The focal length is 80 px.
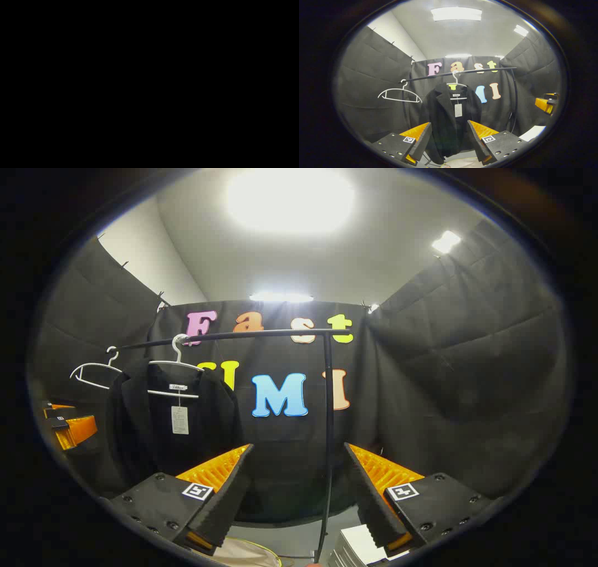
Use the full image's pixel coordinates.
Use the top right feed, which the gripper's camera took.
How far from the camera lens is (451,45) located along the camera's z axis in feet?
8.176

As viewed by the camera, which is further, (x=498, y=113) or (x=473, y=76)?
(x=473, y=76)

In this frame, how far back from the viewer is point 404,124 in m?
0.813

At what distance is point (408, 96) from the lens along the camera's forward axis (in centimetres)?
107.8

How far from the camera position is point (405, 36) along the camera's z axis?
1566 mm

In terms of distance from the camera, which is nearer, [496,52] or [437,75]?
[437,75]

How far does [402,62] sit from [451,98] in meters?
1.278

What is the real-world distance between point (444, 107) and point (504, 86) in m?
1.069

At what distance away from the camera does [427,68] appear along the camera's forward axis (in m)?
1.385

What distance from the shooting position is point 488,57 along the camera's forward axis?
1215 mm

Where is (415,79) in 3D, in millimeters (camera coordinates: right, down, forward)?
(-255, -50, 538)

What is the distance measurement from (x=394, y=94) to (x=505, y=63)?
195.0 cm

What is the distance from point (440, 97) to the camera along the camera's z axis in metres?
0.333

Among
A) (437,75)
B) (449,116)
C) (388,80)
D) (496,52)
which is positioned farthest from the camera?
(496,52)

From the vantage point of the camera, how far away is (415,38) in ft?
6.608

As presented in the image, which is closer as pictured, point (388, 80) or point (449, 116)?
point (449, 116)

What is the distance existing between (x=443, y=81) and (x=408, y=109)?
29.61 inches

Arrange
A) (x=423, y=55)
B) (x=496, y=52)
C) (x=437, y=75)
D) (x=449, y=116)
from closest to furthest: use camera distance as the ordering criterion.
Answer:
(x=449, y=116), (x=437, y=75), (x=496, y=52), (x=423, y=55)

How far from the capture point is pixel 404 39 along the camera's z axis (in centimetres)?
152.6

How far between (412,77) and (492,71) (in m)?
1.454

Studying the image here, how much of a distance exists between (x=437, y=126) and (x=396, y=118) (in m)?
0.827

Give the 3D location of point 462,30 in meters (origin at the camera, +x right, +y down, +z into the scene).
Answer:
(0.439, -1.932, 1.710)

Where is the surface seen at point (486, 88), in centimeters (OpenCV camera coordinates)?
(57.0, 7.1, 101.4)
